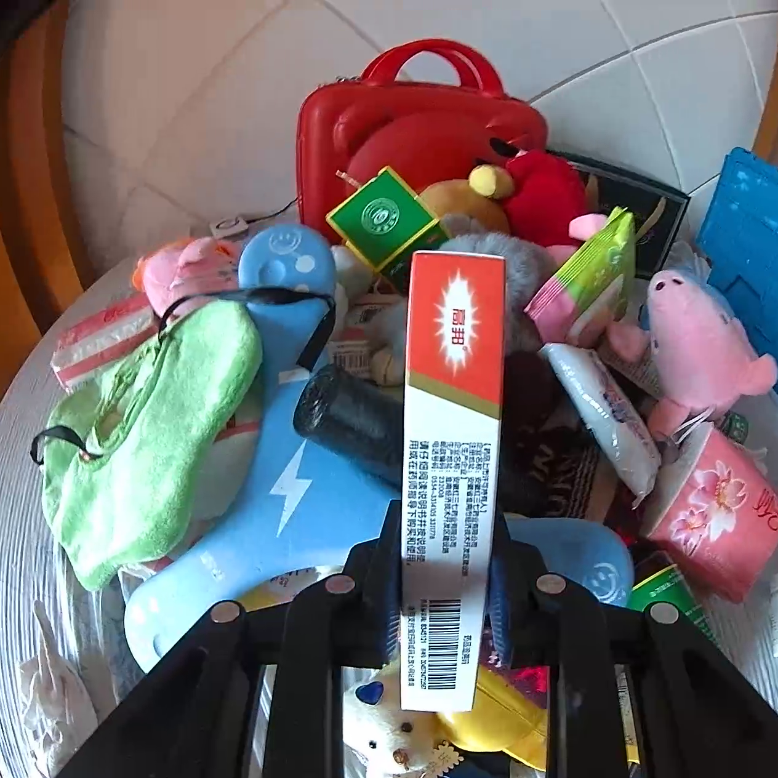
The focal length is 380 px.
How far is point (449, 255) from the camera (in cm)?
8.3
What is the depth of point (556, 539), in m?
0.15
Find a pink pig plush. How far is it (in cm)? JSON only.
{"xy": [701, 351], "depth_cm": 20.1}
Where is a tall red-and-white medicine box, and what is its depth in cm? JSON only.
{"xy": [452, 431], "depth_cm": 8.6}
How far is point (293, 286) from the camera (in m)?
0.18
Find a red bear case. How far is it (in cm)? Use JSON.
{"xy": [418, 129], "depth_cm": 30.4}
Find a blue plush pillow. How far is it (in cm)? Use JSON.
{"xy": [295, 480], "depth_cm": 15.3}
